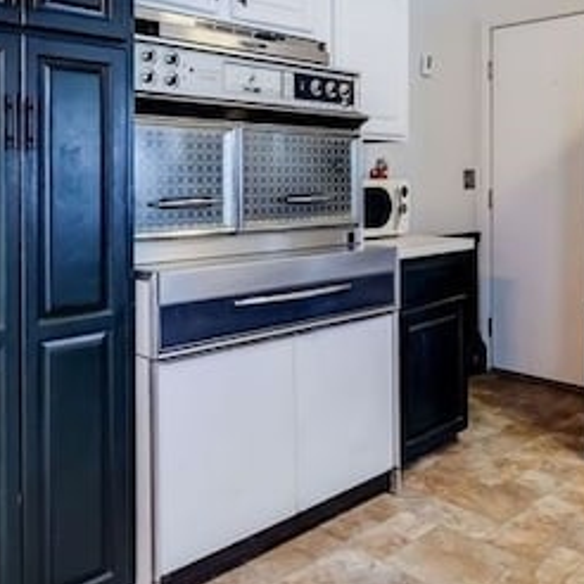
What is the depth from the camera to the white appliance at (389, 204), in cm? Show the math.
Edge pixels: (385, 178), (385, 237)
Real span across the line of sight ≈ 29.4 cm
Apparent span = 237 − 178 = 59 px
Focal length ≈ 720 px
Depth = focal length × real span ÷ apparent span = 720 × 29.4 ÷ 59 = 358.8 cm
